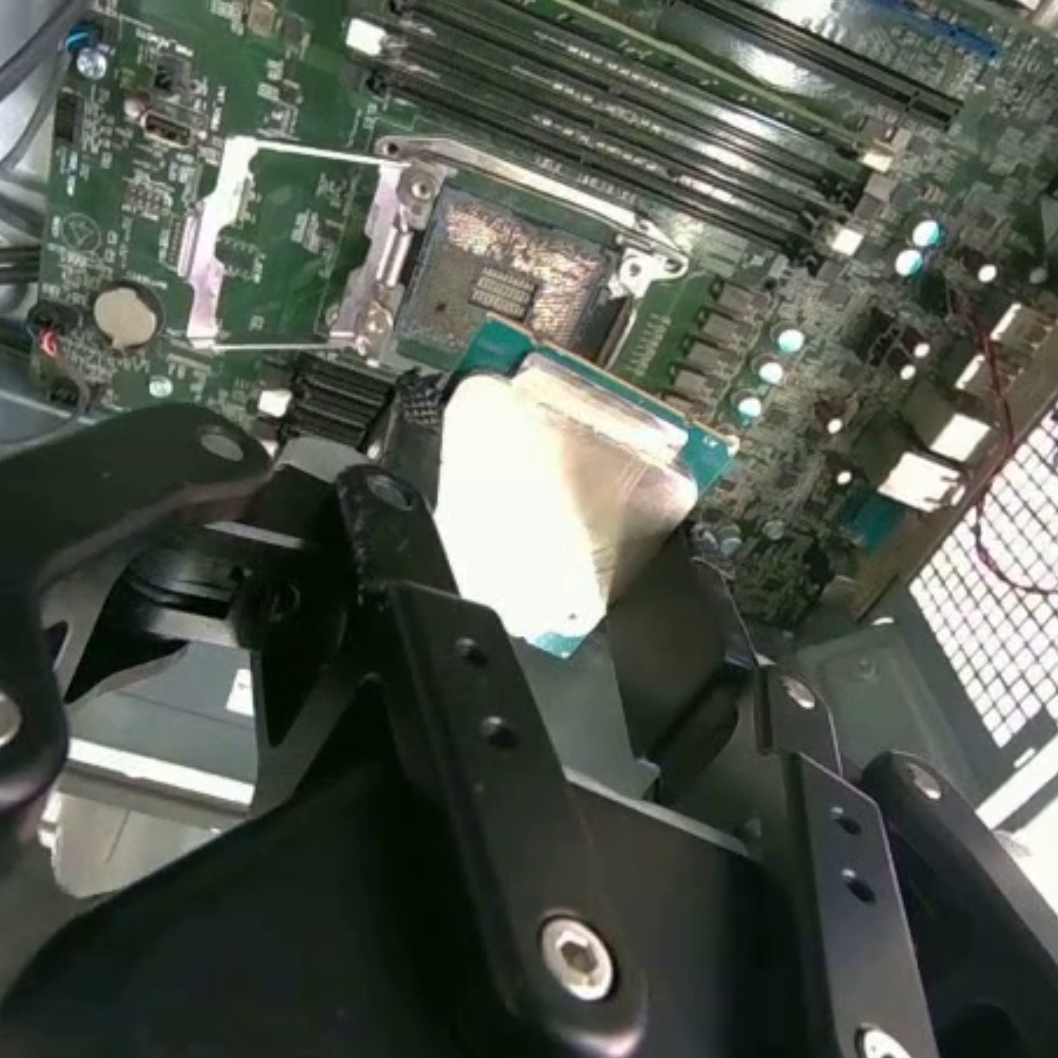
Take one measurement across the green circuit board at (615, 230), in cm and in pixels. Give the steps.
Physical size ≈ 27.4 cm
Endpoints: (109, 65), (952, 341)
Size in pixels = √((952 − 109)² + (341 − 65)²) = 887 px
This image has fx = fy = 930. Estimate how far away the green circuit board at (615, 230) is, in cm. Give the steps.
Distance = focal length × physical size ÷ size in pixels = 930 × 27.4 ÷ 887 = 28.7 cm
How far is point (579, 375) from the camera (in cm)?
14.0
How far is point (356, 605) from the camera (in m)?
0.10
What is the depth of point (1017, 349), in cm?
29.1
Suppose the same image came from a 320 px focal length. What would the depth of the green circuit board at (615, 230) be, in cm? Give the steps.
Distance = focal length × physical size ÷ size in pixels = 320 × 27.4 ÷ 887 = 9.9 cm
